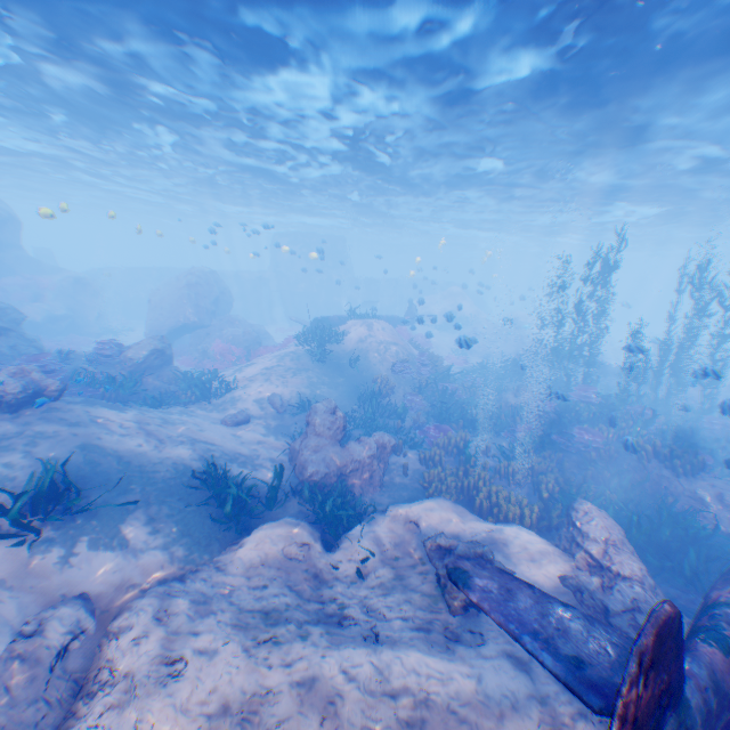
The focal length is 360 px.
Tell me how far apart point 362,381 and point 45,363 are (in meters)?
12.2

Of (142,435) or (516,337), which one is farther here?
(516,337)

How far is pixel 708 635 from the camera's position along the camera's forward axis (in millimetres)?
4281

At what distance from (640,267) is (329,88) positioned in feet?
278

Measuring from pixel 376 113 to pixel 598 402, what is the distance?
15399 millimetres

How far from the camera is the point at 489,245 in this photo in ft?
189

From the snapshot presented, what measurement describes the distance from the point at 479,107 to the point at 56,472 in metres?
17.2

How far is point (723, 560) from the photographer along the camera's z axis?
8.80 meters

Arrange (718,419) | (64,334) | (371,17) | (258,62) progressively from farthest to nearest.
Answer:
(64,334), (718,419), (258,62), (371,17)

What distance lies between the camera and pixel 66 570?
5.83 meters

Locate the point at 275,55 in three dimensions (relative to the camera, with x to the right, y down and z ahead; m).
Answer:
(-2.87, -9.92, 11.70)

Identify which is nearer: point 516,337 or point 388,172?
point 388,172

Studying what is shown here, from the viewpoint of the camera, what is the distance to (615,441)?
13.8m

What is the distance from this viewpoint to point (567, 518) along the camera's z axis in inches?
324

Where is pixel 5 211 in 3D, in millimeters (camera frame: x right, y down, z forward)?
(-26143, -11145, 26516)

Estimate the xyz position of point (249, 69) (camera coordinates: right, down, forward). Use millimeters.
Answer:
(-3997, -10219, 12602)

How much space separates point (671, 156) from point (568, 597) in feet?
68.1

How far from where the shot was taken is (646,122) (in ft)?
46.7

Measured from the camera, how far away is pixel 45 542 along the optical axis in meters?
6.02

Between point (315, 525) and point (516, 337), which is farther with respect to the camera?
point (516, 337)

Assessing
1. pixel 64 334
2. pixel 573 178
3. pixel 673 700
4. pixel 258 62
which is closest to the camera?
pixel 673 700

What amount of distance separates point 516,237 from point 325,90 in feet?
131

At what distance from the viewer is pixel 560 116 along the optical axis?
14.3 m
